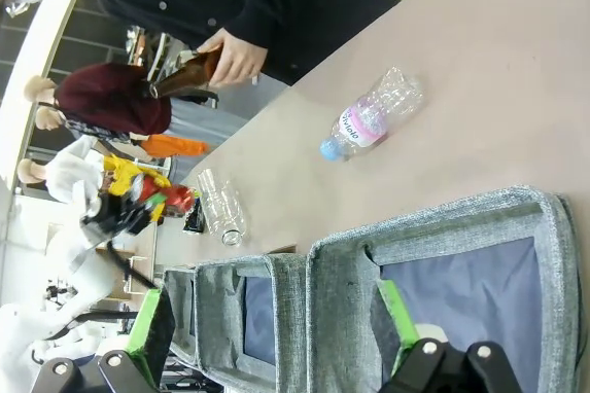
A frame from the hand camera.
**Does the larger bottle seen at (x=394, y=98) fit in 4.4 cm of space side to side?
(A) No
(B) Yes**
A

